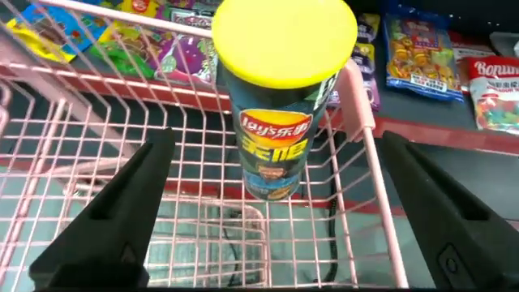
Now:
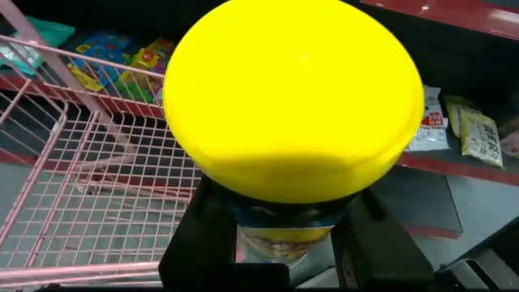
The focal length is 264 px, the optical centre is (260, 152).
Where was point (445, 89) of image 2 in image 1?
out of view
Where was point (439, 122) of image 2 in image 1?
out of view
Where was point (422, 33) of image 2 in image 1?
out of view
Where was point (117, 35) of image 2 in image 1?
out of view
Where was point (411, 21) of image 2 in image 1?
out of view
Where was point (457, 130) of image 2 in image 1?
out of view
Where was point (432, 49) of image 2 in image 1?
out of view
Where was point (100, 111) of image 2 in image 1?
[68, 96]
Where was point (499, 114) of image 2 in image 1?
out of view
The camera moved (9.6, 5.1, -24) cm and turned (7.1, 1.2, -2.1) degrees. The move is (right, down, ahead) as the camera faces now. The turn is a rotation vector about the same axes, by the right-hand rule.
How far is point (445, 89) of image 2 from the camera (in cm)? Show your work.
In image 1: out of view, so can't triangulate
Depth: about 94.0 cm
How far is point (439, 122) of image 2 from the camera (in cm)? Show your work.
In image 1: out of view, so can't triangulate
Depth: about 81.6 cm
